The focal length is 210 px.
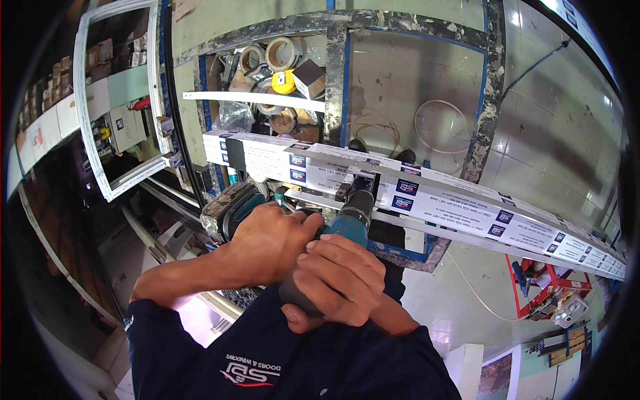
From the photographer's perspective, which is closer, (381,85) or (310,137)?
(310,137)

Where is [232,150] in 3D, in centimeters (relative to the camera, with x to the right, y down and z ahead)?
(-25.4, -12.6, 53.1)

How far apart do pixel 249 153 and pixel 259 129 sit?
16.5cm

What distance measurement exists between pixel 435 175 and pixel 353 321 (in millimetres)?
325

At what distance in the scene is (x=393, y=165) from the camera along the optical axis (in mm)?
395

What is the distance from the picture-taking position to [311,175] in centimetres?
47.3

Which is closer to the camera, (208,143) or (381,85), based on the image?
(208,143)

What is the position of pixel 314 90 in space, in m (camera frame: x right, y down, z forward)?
(-0.019, -0.260, 0.463)

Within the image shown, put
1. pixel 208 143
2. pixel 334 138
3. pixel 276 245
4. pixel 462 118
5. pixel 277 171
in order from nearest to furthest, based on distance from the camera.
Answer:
pixel 276 245 → pixel 334 138 → pixel 277 171 → pixel 208 143 → pixel 462 118

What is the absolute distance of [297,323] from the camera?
0.17 meters

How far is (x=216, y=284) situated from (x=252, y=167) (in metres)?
0.38

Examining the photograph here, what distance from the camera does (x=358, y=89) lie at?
103.9 cm

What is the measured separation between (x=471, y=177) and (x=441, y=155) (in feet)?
2.61

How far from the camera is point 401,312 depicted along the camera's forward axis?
334 millimetres

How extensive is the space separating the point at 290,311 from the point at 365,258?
0.10m

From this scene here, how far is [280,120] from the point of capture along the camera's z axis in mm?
596

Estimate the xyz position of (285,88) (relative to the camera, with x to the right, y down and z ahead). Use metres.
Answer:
(-0.094, -0.275, 0.474)

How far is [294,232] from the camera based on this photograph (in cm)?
22.7

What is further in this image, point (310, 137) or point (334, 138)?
point (310, 137)

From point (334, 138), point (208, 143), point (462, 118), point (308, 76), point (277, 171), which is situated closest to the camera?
point (308, 76)

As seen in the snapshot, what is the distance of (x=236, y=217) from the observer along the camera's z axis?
271 mm

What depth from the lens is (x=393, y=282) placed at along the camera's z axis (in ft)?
1.68

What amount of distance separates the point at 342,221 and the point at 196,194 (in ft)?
2.68
